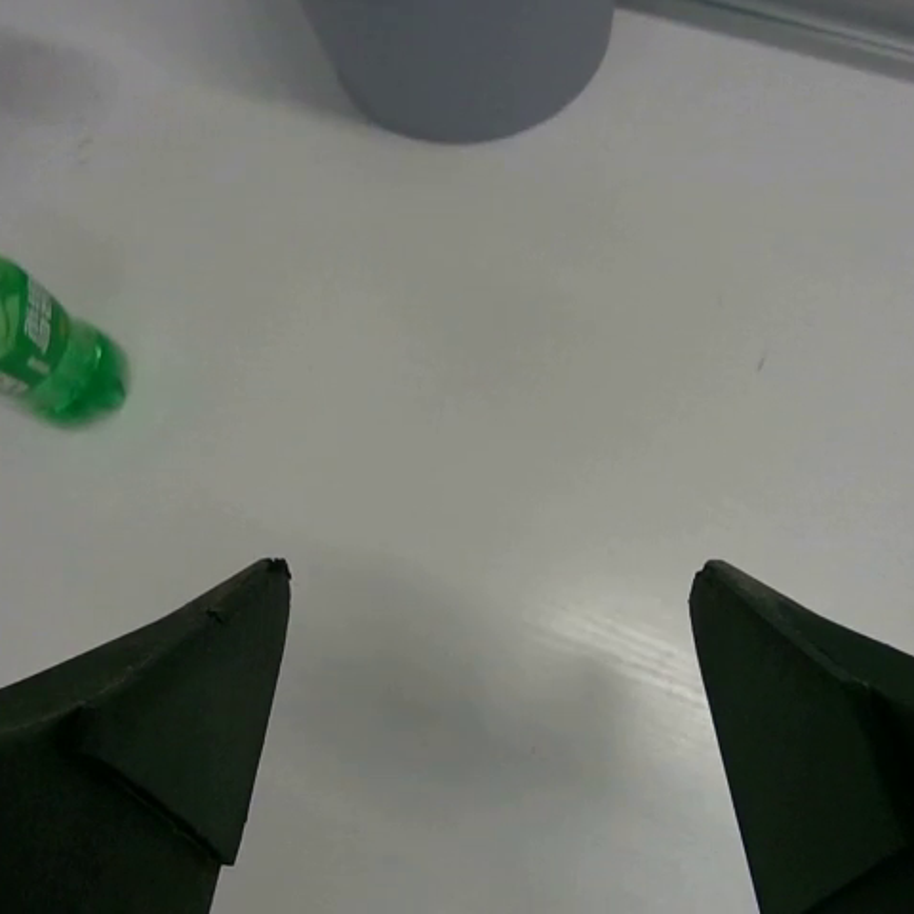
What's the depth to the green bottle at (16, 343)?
approximately 36.8 cm
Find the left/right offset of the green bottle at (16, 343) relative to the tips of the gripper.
23.7 cm to the left
